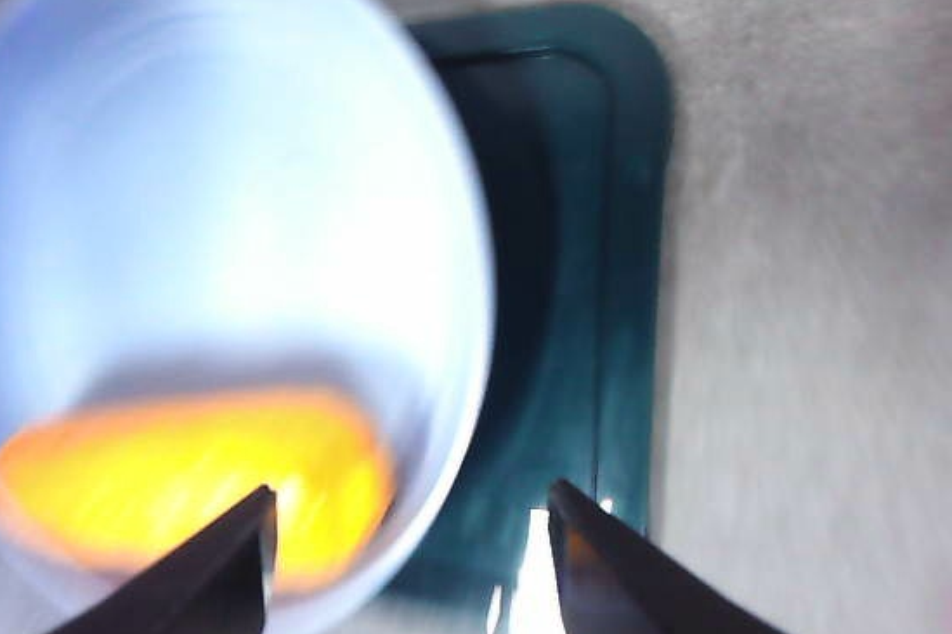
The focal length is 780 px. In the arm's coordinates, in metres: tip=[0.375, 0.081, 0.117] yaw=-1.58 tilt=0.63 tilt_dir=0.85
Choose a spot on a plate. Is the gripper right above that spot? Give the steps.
Plate: at (191, 167)
Where the gripper would land: (575, 446)
Offset right in the image ≈ -0.120 m
Offset up in the image ≈ 0.079 m
Image right, in the arm's axes = (cos(yaw), sin(yaw)) = (cos(-1.58), sin(-1.58)) = (-0.009, -1.000)
Image up, in the arm's axes = (-sin(yaw), cos(yaw)) = (1.000, -0.009)
Move = offset right × image right + offset up × image up = -0.120 × (-0.009, -1.000) + 0.079 × (1.000, -0.009) = (0.080, 0.119) m
Goal = tip + move = (0.375, 0.081) + (0.080, 0.119) = (0.455, 0.200) m
Length of the move = √(0.080² + 0.119²) = 0.143 m
Lined up (within 0.02 m)? 0.143 ≥ 0.02, so no
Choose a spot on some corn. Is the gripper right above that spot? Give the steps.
Corn: at (181, 487)
Where the gripper would land: (575, 446)
Offset right in the image ≈ -0.088 m
Offset up in the image ≈ -0.012 m
Image right, in the arm's axes = (cos(yaw), sin(yaw)) = (cos(-1.58), sin(-1.58)) = (-0.009, -1.000)
Image up, in the arm's axes = (-sin(yaw), cos(yaw)) = (1.000, -0.009)
Move = offset right × image right + offset up × image up = -0.088 × (-0.009, -1.000) + (-0.012) × (1.000, -0.009) = (-0.011, 0.088) m
Goal = tip + move = (0.375, 0.081) + (-0.011, 0.088) = (0.364, 0.169) m
Length of the move = √((-0.011)² + 0.088²) = 0.089 m
Lined up (within 0.02 m)? 0.089 ≥ 0.02, so no
